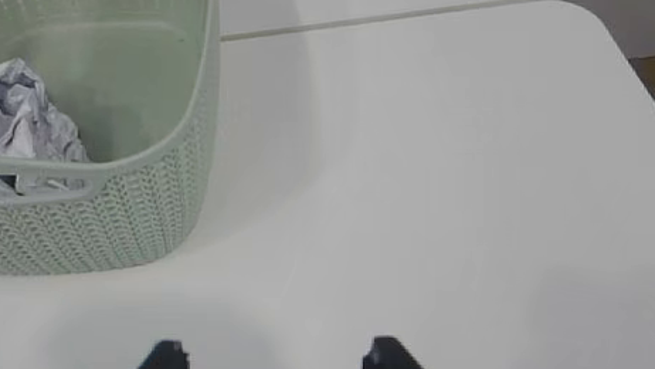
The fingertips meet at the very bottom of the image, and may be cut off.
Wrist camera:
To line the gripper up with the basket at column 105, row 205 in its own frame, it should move 6.0 cm left and 3.3 cm down.
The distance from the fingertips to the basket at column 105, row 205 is 15.8 cm.
